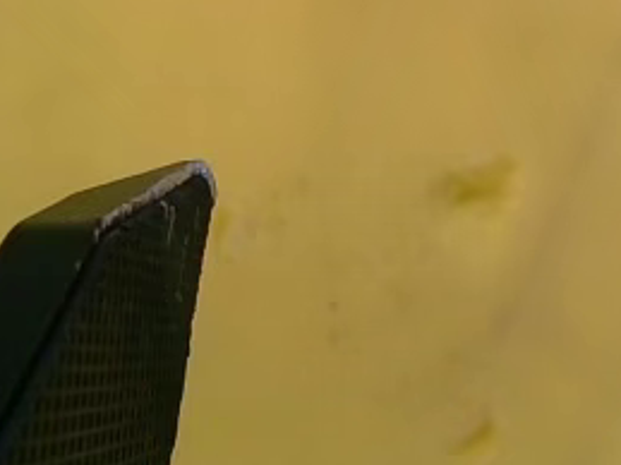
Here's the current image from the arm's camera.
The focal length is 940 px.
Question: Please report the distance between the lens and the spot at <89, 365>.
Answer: The depth is 0.07 metres.

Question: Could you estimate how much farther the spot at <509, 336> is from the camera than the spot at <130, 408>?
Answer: The gap is 0.10 metres.

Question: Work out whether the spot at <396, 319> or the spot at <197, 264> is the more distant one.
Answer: The spot at <396, 319> lies farther out.

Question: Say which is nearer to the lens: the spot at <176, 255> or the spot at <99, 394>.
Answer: That would be the spot at <99, 394>.

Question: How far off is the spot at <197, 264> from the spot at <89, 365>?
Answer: 0.03 metres or so.

